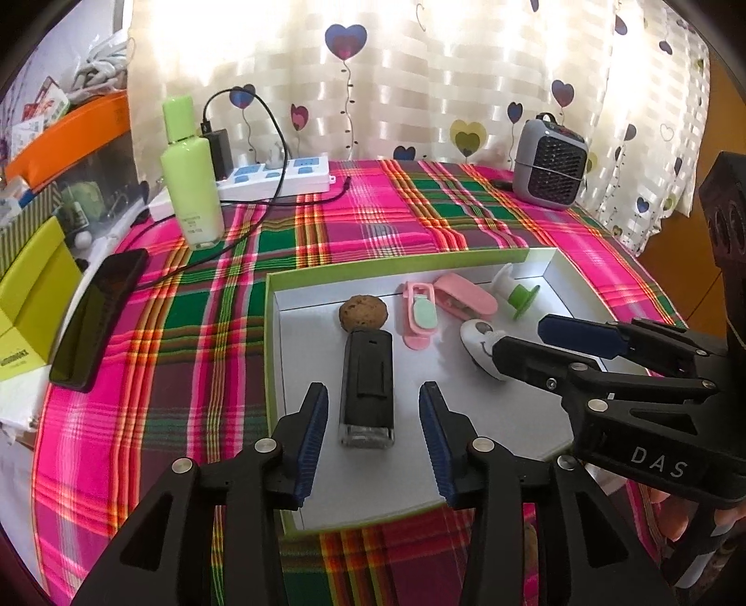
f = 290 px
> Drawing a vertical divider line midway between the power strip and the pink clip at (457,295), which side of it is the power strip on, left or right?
left
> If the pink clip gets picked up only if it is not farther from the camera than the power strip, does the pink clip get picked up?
yes
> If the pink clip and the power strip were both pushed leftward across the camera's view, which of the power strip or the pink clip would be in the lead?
the power strip
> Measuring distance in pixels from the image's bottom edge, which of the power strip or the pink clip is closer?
the pink clip
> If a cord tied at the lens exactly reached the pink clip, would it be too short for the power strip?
yes
